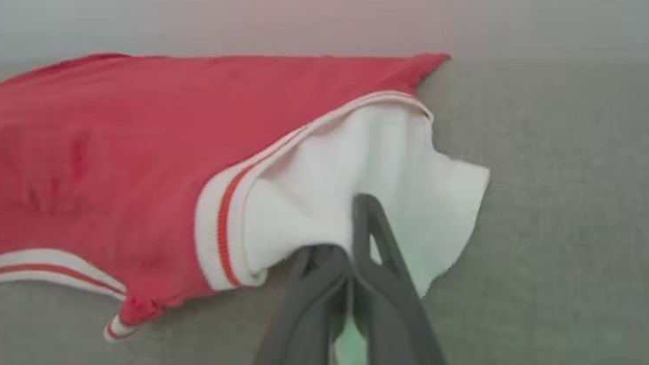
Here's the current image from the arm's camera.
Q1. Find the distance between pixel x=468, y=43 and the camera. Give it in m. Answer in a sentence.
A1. The distance between the lens and pixel x=468, y=43 is 0.42 m.

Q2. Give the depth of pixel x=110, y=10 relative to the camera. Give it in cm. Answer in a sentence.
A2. Pixel x=110, y=10 lies at roughly 45 cm from the camera.

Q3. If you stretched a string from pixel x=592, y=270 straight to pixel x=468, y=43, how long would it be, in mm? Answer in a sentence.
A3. The Euclidean distance from pixel x=592, y=270 to pixel x=468, y=43 measures 283 mm.

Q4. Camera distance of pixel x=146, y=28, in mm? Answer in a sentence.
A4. The depth of pixel x=146, y=28 is 467 mm.

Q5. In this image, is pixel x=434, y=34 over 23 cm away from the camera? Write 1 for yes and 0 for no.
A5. 1

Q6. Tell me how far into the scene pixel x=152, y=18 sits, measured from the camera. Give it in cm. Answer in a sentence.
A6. Pixel x=152, y=18 sits 45 cm from the camera.

